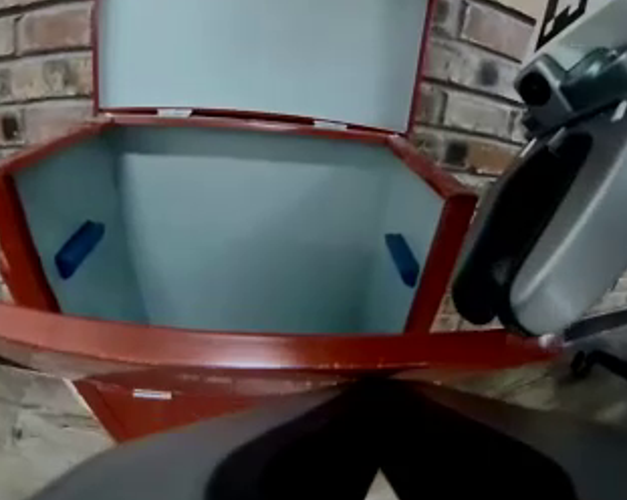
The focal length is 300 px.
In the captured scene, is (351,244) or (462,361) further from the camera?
(351,244)

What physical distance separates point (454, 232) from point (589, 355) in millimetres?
816

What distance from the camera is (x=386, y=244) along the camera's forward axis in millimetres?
349

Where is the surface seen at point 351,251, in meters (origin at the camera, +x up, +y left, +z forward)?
(-0.002, -0.052, 0.416)

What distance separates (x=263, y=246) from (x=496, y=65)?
1.310ft

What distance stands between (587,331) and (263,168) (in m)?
1.056

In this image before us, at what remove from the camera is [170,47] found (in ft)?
0.954

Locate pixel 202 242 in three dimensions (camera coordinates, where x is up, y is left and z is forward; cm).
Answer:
(0.9, 14.5, 39.4)

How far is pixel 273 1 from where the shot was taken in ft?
0.895

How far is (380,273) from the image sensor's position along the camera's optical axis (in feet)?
1.272

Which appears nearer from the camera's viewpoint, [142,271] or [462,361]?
[462,361]

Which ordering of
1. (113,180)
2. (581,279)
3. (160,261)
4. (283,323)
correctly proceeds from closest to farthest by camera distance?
(581,279)
(113,180)
(160,261)
(283,323)

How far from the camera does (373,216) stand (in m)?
0.387

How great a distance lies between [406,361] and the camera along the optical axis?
4.01 inches

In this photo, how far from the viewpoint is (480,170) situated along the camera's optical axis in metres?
0.405

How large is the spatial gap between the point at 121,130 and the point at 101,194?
7.4 cm

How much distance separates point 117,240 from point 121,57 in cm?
21.5

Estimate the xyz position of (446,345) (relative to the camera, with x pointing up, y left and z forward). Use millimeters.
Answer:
(-37, -49, 104)

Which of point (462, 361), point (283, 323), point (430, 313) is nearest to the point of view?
point (462, 361)

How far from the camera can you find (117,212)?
352mm

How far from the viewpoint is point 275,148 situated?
33.5 centimetres

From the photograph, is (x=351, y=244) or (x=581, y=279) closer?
(x=581, y=279)
